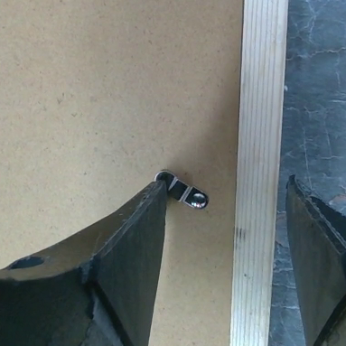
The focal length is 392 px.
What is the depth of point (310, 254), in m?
0.099
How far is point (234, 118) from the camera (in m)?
0.153
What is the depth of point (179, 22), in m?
0.148
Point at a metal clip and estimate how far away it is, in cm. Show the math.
Pixel: (185, 194)
Edges: (155, 176), (206, 206)
Size in pixels = sqrt((206 - 155)**2 + (206 - 176)**2) = 59 px
Real size ~ 2.4 cm
Distance from the camera = focal length * real size / size in pixels = 392 * 2.4 / 59 = 15.9 cm
